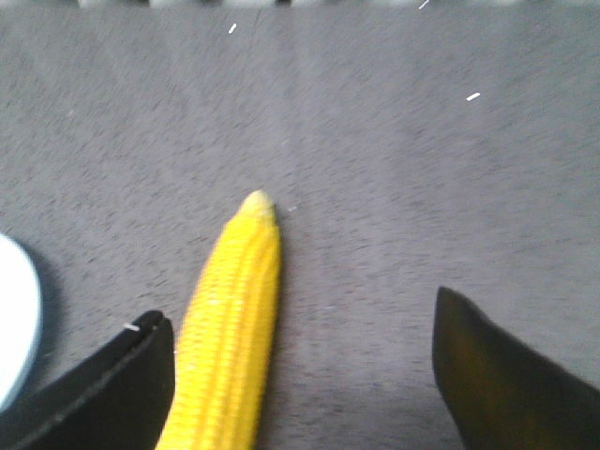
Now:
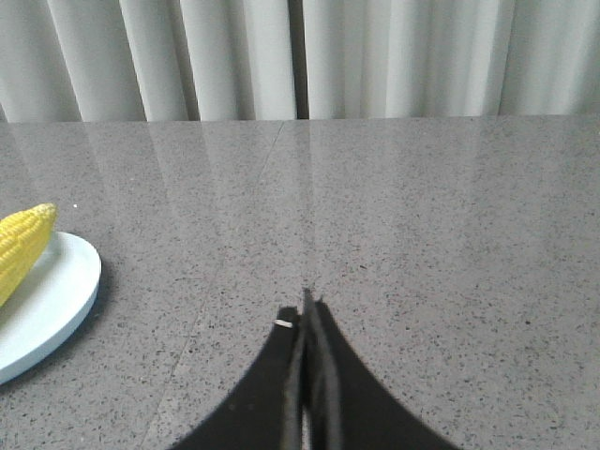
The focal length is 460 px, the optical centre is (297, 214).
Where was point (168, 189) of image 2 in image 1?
[118, 134]
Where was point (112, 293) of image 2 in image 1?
[61, 317]
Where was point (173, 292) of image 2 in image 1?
hidden
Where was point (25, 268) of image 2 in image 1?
out of view
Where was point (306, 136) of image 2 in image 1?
[291, 35]
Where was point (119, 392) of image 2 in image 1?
out of view
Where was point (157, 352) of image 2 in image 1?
hidden
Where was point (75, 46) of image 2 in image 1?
out of view
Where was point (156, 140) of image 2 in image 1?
[96, 40]
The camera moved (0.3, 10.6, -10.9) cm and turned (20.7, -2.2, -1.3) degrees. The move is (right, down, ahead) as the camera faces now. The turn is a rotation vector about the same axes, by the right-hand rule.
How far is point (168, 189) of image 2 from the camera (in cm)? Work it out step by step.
Match in image 1: (118, 134)
Lens distortion: small
With the camera's turn undone = (118, 134) rotated by (-20.7, 2.2, 1.3) degrees = (138, 298)
Shift in y = 298 - 189 = 109 px
Pixels from centre = 298 - 214 = 84 px
Depth = (focal length * move down - pixels from centre * move ahead) / shift = (460 * 10.6 - 84 * (-10.9)) / 109 = (4876 - (-915.6)) / 109 = 5791.6 / 109 = 53.1 cm
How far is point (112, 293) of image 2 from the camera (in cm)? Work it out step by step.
Match in image 1: (61, 317)
Lens distortion: small
With the camera's turn undone = (61, 317) rotated by (-20.7, 2.2, 1.3) degrees = (42, 505)
Shift in y = 505 - 293 = 212 px
Pixels from centre = 505 - 214 = 291 px
Depth = (focal length * move down - pixels from centre * move ahead) / shift = (460 * 10.6 - 291 * (-10.9)) / 212 = (4876 - (-3171.9)) / 212 = 8047.9 / 212 = 38.0 cm
